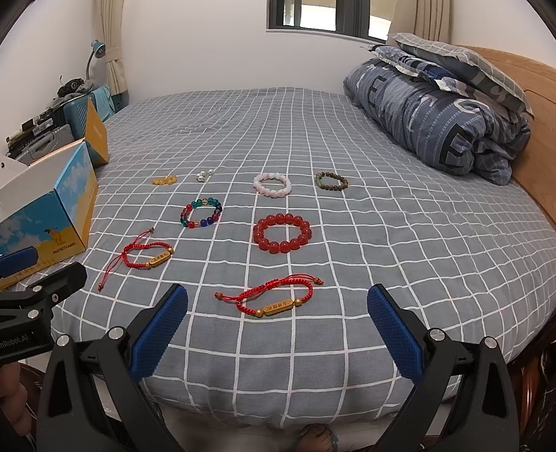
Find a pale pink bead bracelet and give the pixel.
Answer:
[272,185]

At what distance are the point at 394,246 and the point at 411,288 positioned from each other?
0.074 m

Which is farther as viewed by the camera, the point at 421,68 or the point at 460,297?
the point at 421,68

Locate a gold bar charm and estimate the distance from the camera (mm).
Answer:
(279, 307), 203 mm

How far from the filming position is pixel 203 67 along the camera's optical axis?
3.372 feet

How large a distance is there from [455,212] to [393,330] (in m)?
0.403

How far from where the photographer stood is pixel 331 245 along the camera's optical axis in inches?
11.20

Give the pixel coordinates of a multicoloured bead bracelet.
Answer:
(201, 212)

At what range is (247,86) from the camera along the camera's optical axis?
111.8 centimetres

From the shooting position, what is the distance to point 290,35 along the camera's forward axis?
902 millimetres

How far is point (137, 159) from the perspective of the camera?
51.1 centimetres

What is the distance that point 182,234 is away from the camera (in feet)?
0.952

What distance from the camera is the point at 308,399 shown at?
148 mm

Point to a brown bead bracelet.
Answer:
(331,181)

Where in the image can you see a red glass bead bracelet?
(282, 233)

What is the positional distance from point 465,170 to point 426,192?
0.904 feet

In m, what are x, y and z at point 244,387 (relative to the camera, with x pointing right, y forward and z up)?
(-0.029, 0.152, -0.139)

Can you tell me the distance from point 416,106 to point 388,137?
0.242 meters

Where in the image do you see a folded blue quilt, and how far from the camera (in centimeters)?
(435, 112), 43.9 centimeters

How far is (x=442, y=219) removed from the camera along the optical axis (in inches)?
12.72

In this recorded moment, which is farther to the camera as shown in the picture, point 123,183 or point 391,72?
point 391,72

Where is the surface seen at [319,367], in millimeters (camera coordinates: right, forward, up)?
(36, 165, -124)

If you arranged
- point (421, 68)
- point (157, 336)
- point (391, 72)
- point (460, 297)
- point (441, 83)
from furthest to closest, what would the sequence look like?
1. point (391, 72)
2. point (421, 68)
3. point (441, 83)
4. point (460, 297)
5. point (157, 336)
